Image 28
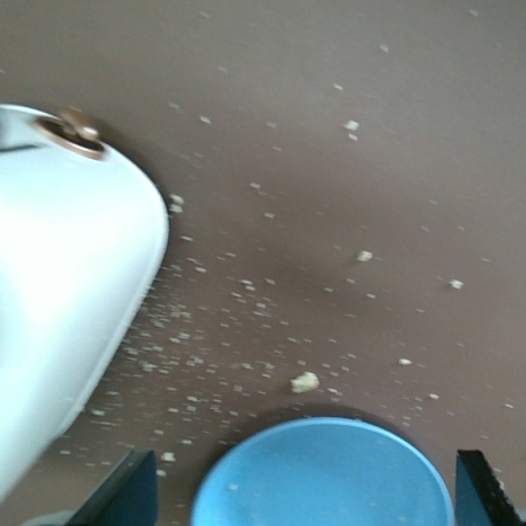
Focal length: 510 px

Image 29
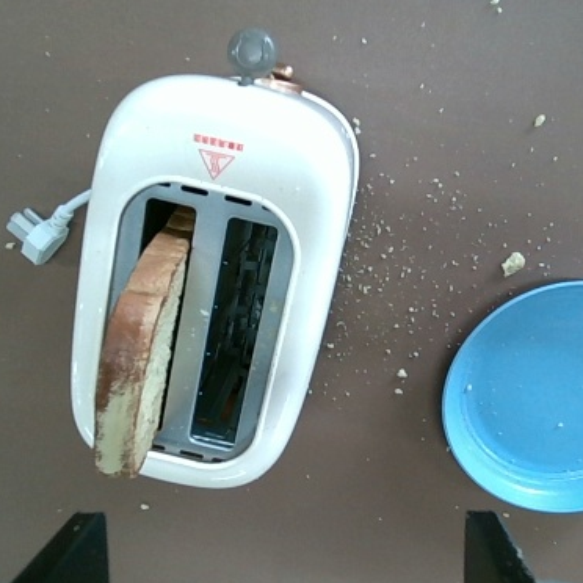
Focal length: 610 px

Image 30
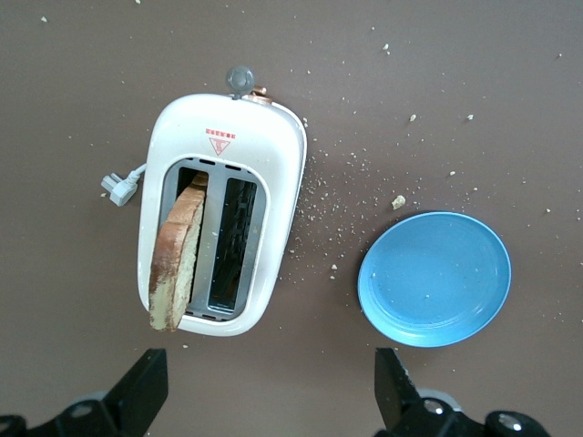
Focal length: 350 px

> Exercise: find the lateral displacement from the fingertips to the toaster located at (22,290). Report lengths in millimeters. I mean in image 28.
105 to the left
